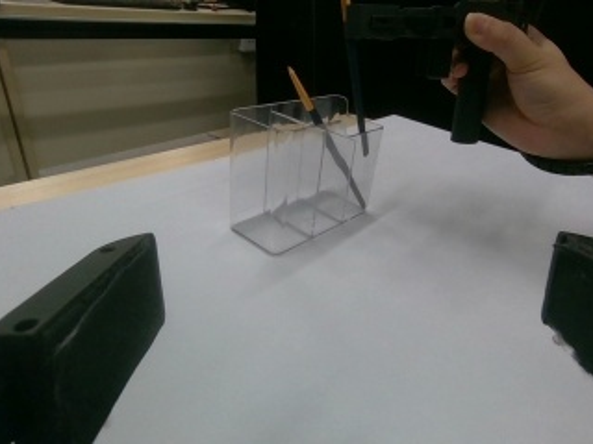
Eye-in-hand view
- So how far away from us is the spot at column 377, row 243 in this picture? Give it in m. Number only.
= 0.346
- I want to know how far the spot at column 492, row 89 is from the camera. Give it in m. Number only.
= 0.337
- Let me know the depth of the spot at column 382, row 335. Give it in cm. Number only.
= 25.0
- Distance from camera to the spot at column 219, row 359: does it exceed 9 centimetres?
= Yes
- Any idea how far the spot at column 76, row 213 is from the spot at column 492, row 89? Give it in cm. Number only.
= 36.9
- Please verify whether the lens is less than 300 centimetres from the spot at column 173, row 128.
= Yes
